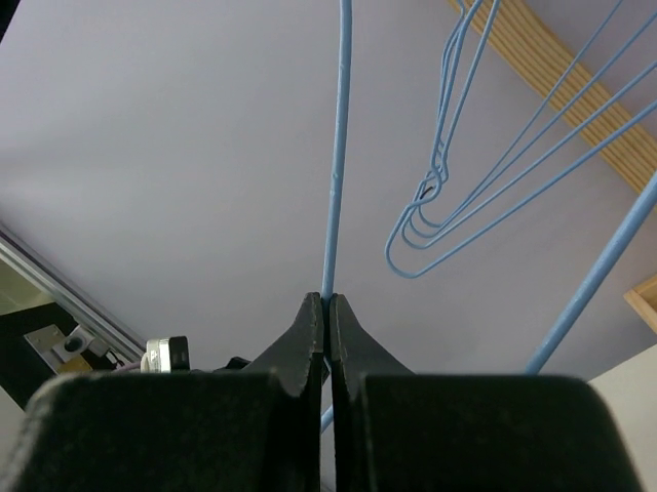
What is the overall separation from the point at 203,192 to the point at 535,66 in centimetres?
45.8

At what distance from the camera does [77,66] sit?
556mm

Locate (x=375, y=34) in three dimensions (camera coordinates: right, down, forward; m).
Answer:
(0.051, -0.258, 0.475)

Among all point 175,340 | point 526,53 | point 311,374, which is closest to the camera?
point 311,374

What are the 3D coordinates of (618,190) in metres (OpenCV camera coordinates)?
(0.357, -0.075, 0.496)

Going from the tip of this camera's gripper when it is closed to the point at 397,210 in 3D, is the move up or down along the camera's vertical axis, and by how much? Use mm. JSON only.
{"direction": "up", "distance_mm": 75}

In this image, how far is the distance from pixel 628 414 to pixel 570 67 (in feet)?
1.350

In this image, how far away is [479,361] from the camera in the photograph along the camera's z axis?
2.063 feet

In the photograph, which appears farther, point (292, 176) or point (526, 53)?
point (292, 176)

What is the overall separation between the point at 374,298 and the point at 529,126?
1.034 feet

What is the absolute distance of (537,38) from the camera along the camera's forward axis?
0.424 meters

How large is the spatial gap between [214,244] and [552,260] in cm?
49.5

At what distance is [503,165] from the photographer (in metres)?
0.511

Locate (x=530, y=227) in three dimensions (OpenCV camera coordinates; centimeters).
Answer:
(26.4, -3.1, 53.5)

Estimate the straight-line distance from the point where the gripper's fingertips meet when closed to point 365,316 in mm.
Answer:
494

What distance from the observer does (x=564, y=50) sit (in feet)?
1.391

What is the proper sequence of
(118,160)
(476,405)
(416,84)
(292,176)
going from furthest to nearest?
1. (118,160)
2. (292,176)
3. (416,84)
4. (476,405)

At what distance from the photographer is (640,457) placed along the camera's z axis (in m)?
0.437

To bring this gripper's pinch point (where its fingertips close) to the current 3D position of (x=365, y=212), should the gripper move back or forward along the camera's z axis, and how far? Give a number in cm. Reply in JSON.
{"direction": "forward", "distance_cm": 41.7}

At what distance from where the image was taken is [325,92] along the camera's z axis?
512 millimetres

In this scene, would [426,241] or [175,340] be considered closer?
[175,340]

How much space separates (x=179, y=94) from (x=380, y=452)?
1.976 ft

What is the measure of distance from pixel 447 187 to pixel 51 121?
589 millimetres

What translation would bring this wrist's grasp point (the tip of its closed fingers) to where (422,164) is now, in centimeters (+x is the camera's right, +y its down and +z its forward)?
(12.0, -13.2, 37.9)

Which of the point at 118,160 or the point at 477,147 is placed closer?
the point at 477,147

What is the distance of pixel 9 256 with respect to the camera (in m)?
0.667

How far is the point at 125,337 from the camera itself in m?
0.711
